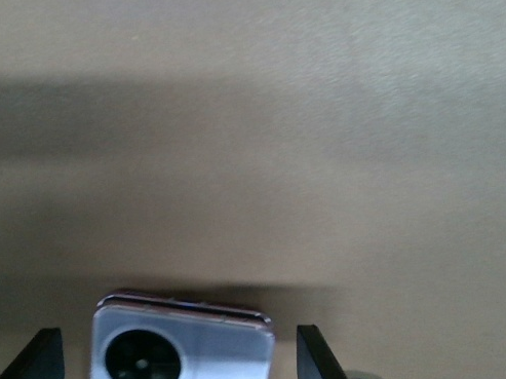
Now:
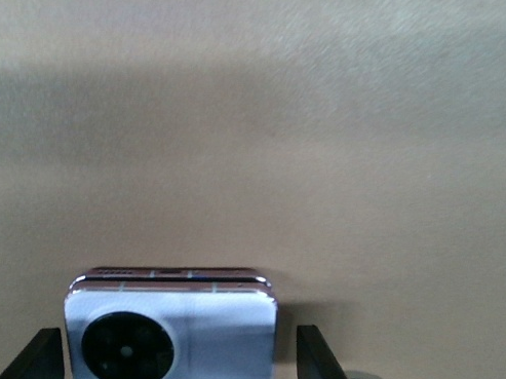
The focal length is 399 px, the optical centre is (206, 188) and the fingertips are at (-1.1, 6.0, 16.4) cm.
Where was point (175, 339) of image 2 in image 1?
[184, 359]
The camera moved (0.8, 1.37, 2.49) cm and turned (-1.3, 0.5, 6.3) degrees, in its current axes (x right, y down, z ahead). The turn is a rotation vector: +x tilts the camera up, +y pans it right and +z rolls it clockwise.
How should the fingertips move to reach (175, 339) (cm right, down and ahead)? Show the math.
Match in image 1: (184, 359)
Lens distortion: small
Without the rotation = (184, 359) rotated by (1.3, -0.5, -6.3) degrees = (199, 350)
Disparity in x = 199 - 175 = 24 px
Pixels from centre = 199 - 206 = -7 px
Depth = (focal length * move right - pixels from centre * move ahead) / disparity = (399 * 0.8 - (-7) * 2.49) / 24 = (319.2 - (-17.43)) / 24 = 336.63 / 24 = 14.0 cm
Right of the camera = (x - centre x) * depth / focal length = (175 - 206) * 14.0 / 399 = -1.1 cm
Down from the camera = (y - centre y) * depth / focal length = (339 - 188) * 14.0 / 399 = 5.3 cm
Offset = (right, down, depth) - fingertips = (-1.1, 5.3, 14.0) - (-1.1, 6.0, 16.4) = (0.0, -0.7, -2.4) cm
Between the fingers? yes
